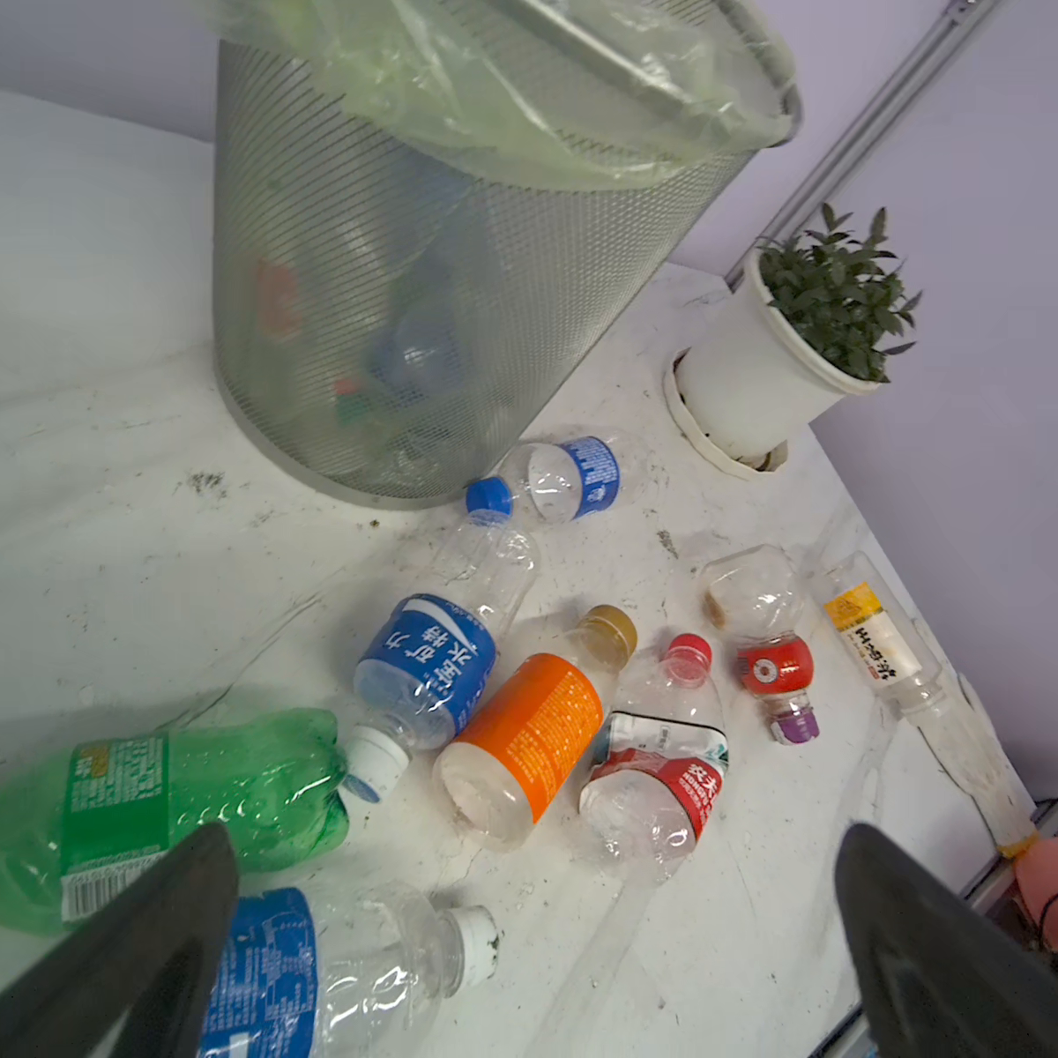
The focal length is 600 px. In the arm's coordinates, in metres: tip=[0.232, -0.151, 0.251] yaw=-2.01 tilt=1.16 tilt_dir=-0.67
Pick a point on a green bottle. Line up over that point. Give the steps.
Green bottle: at (36, 857)
Going straight down, the gripper lands at: (306, 939)
Gap right in the picture ≈ -0.094 m
Gap up in the picture ≈ 0.021 m
Picture right, in the arm's axes = (cos(yaw), sin(yaw)) = (cos(-2.01), sin(-2.01)) = (-0.425, -0.905)
Picture up, in the arm's axes = (-sin(yaw), cos(yaw)) = (0.905, -0.425)
Move = gap right × picture right + gap up × picture up = -0.094 × (-0.425, -0.905) + 0.021 × (0.905, -0.425) = (0.059, 0.076) m
New position = tip + move = (0.232, -0.151) + (0.059, 0.076) = (0.291, -0.075) m
Distance to move = √(0.059² + 0.076²) = 0.096 m
Already lined up (within 0.02 m)? 0.096 ≥ 0.02, so no
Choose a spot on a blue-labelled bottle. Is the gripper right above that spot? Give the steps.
Blue-labelled bottle: at (429, 655)
Going straight down, the gripper lands at: (306, 939)
Gap right in the picture ≈ 0.034 m
Gap up in the picture ≈ 0.112 m
Picture right, in the arm's axes = (cos(yaw), sin(yaw)) = (cos(-2.01), sin(-2.01)) = (-0.425, -0.905)
Picture up, in the arm's axes = (-sin(yaw), cos(yaw)) = (0.905, -0.425)
Move = gap right × picture right + gap up × picture up = 0.034 × (-0.425, -0.905) + 0.112 × (0.905, -0.425) = (0.087, -0.078) m
New position = tip + move = (0.232, -0.151) + (0.087, -0.078) = (0.319, -0.229) m
Distance to move = √(0.087² + (-0.078)²) = 0.117 m
Lined up (within 0.02 m)? 0.117 ≥ 0.02, so no
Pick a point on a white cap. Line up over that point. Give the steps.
White cap: at (376, 762)
Going straight down, the gripper lands at: (306, 939)
Gap right in the picture ≈ 0.019 m
Gap up in the picture ≈ 0.066 m
Picture right, in the arm's axes = (cos(yaw), sin(yaw)) = (cos(-2.01), sin(-2.01)) = (-0.425, -0.905)
Picture up, in the arm's axes = (-sin(yaw), cos(yaw)) = (0.905, -0.425)
Move = gap right × picture right + gap up × picture up = 0.019 × (-0.425, -0.905) + 0.066 × (0.905, -0.425) = (0.052, -0.045) m
New position = tip + move = (0.232, -0.151) + (0.052, -0.045) = (0.284, -0.196) m
Distance to move = √(0.052² + (-0.045)²) = 0.069 m
Already lined up (within 0.02 m)? 0.069 ≥ 0.02, so no
